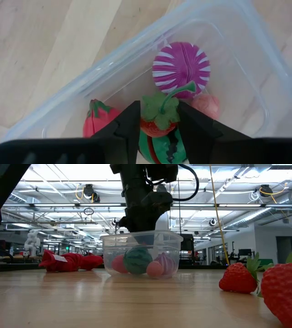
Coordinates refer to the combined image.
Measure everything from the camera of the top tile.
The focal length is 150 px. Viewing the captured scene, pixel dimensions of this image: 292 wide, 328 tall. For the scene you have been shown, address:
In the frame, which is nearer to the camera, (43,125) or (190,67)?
(190,67)

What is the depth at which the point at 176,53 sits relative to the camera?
12.7 cm

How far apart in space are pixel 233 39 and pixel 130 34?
0.117 meters

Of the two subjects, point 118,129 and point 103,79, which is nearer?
point 118,129

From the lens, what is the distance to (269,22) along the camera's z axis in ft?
0.544

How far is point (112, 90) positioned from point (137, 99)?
0.030 meters

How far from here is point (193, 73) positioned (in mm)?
126

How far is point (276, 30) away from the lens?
0.167m

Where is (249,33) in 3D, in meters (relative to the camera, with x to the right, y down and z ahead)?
(0.116, -0.057, 0.166)

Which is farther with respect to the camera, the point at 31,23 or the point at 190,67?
the point at 31,23

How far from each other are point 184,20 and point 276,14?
4.13 inches

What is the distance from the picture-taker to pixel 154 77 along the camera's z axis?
137 millimetres

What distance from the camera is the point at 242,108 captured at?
17.6 centimetres

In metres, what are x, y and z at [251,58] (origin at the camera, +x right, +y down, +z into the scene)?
(0.121, -0.030, 0.170)

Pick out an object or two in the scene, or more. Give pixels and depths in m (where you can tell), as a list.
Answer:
- toy strawberry (158,119): 0.098 m
- clear tupperware (114,72)
- purple ball (181,63): 0.125 m

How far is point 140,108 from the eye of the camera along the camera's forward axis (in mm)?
92

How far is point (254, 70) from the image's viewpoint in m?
0.172

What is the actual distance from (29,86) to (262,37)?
27.1 centimetres
